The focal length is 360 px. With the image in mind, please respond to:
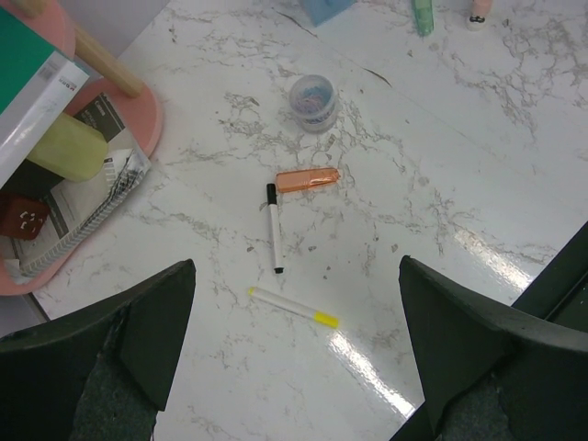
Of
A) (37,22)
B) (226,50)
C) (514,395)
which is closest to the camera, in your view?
(514,395)

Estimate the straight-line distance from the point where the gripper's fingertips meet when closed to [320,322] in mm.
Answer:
312

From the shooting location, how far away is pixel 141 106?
548mm

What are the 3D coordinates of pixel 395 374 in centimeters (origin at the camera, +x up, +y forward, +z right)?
(-17.8, 41.7, 11.2)

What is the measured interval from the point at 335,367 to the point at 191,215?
286 mm

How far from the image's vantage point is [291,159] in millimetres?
505

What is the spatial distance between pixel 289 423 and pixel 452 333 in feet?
1.312

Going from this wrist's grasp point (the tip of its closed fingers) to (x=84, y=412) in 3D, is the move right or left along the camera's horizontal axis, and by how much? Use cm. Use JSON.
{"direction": "left", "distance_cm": 4.3}

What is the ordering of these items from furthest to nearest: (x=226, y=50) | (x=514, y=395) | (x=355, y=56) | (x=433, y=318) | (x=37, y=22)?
(x=226, y=50), (x=355, y=56), (x=37, y=22), (x=433, y=318), (x=514, y=395)

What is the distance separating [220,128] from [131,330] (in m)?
0.484

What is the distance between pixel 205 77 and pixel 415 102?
32.4 centimetres

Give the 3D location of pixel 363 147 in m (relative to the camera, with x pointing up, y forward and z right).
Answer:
(0.100, 0.484, 0.086)

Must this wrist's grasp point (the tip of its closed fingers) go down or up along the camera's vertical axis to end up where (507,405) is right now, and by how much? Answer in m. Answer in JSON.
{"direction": "down", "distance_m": 0.018}

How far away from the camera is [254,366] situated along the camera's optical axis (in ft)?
1.495

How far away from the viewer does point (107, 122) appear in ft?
1.779

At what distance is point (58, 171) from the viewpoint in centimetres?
49.1

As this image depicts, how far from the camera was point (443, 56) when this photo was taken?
0.486 meters

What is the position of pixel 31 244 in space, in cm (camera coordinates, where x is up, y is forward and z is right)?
(-3.4, 52.3, -39.2)

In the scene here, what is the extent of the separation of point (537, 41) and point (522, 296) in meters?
0.328

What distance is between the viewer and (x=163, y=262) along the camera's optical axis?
0.515 meters

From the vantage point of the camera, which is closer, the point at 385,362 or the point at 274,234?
the point at 385,362

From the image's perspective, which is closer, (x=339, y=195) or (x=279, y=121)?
(x=339, y=195)

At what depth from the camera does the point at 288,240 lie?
48.1 cm

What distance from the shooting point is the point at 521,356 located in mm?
67

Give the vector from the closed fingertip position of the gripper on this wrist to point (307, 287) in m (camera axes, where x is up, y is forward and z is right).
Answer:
(-0.065, 0.312, 0.012)

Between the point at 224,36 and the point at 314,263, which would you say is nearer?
the point at 314,263

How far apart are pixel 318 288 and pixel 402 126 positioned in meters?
0.241
